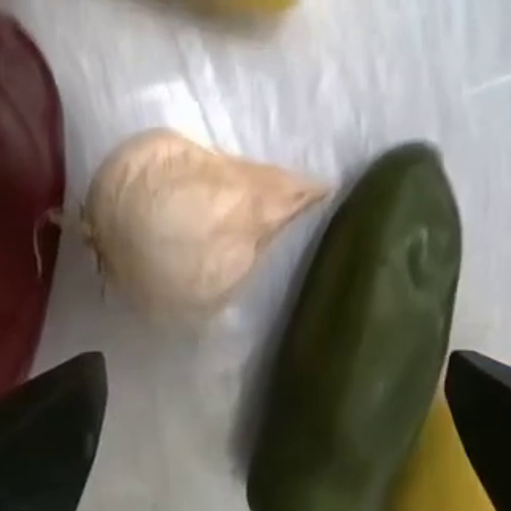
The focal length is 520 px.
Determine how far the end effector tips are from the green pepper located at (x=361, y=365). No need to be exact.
About 5 cm.
